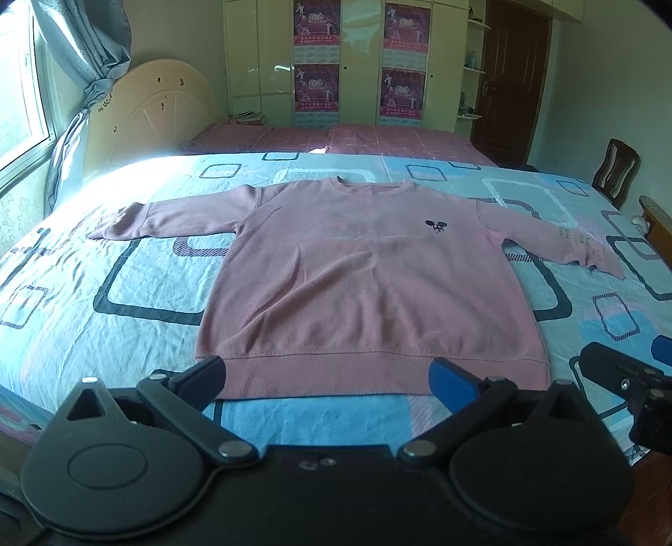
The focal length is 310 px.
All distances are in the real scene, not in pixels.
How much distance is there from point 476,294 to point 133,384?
1.631ft

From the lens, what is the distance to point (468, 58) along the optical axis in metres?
2.243

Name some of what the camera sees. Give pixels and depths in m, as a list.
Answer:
- blue patterned bedsheet [105, 336]: 0.365 m
- pink sweatshirt [370, 286]: 0.457 m

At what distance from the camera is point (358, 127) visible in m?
1.985

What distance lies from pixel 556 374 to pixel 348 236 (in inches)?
16.10

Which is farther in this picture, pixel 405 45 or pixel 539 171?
pixel 539 171

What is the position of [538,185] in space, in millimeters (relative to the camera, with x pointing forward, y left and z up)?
(792, -663, 316)

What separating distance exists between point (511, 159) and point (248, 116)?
2985 mm

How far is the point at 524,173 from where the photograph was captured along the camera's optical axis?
866 mm

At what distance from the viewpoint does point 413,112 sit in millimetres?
2456

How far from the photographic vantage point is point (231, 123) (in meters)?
2.095

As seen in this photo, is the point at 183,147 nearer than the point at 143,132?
No

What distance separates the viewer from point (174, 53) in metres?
1.388

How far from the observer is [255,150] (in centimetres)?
176.4

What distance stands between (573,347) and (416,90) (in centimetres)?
270.1

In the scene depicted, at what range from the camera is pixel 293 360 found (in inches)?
14.05

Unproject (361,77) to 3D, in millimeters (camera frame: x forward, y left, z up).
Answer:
(2263, -282, 1796)

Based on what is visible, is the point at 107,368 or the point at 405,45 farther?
the point at 405,45
